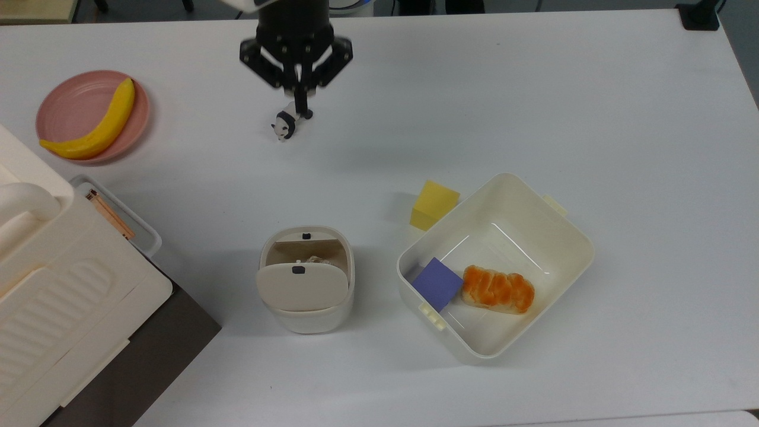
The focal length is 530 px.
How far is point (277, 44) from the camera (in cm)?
57.3
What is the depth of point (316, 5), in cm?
52.2
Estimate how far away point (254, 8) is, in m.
0.47
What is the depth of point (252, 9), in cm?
46.6
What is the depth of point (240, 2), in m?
0.46
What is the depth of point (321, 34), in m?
0.57
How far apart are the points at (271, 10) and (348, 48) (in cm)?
10.9
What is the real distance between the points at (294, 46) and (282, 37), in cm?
3.9
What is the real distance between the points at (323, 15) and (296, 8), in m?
0.04
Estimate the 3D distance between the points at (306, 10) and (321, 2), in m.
0.02
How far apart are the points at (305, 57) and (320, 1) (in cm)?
7.3
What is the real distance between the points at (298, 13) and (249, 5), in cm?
7.0
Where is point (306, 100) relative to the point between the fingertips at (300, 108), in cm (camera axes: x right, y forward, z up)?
0.9, -1.8, 0.6
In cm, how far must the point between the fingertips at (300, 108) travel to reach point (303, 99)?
2.6
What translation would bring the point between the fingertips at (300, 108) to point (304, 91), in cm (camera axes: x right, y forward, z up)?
1.0, -3.8, 1.3
